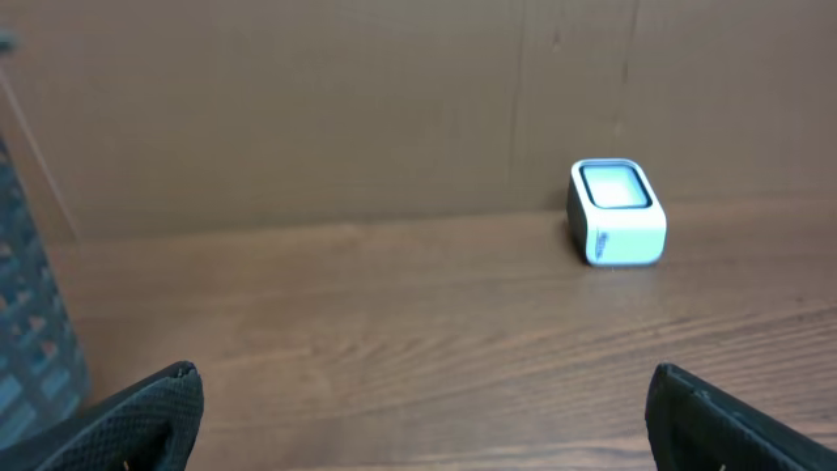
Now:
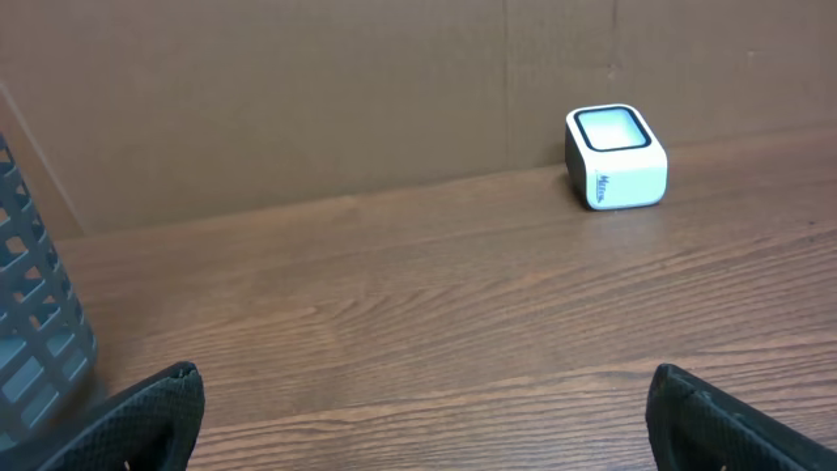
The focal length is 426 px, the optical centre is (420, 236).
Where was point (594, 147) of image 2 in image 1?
[597, 203]
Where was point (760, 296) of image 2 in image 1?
[749, 376]
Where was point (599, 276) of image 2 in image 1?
[594, 340]
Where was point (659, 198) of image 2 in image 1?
[656, 259]
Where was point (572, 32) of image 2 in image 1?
[582, 84]
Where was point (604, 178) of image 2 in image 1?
[605, 235]
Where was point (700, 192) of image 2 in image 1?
[695, 256]
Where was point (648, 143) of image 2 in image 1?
[648, 204]
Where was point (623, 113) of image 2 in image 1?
[626, 170]
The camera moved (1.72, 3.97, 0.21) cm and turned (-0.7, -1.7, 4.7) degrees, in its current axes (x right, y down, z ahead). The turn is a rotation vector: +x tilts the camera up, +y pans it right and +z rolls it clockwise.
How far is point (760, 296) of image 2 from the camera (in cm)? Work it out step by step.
Match in image 1: (749, 376)
Lens distortion: small
Corrected for the turn = (749, 376) rotated by (0.7, 1.7, -4.7) degrees = (779, 345)
Shift in y = 345 - 296 = 49 px
Pixels from centre = 345 - 236 = 109 px
Depth = (focal length * move down - pixels from centre * move ahead) / shift = (426 * 3.97 - 109 * 0.21) / 49 = (1691.22 - 22.89) / 49 = 1668.33 / 49 = 34.0 cm
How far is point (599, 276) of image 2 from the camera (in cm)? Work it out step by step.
Match in image 1: (594, 340)
Lens distortion: small
Corrected for the turn = (594, 340) rotated by (0.7, 1.7, -4.7) degrees = (616, 321)
Shift in y = 321 - 276 = 45 px
Pixels from centre = 321 - 236 = 85 px
Depth = (focal length * move down - pixels from centre * move ahead) / shift = (426 * 3.97 - 85 * 0.21) / 45 = (1691.22 - 17.85) / 45 = 1673.37 / 45 = 37.2 cm
